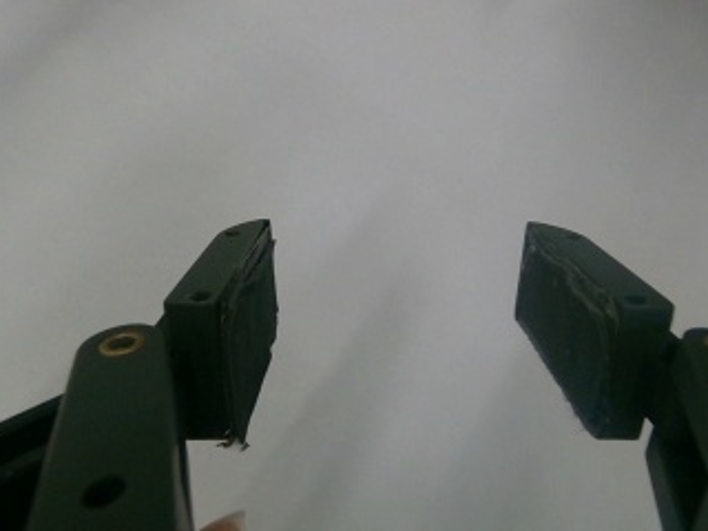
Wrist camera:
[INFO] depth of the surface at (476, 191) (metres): 0.190
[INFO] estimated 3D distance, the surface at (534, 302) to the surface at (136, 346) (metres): 0.077
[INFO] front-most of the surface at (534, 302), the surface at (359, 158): surface at (534, 302)
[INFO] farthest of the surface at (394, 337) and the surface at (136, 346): surface at (394, 337)
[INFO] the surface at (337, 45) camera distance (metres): 0.210
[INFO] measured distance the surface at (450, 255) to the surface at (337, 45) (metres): 0.107
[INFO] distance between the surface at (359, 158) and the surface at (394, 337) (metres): 0.073
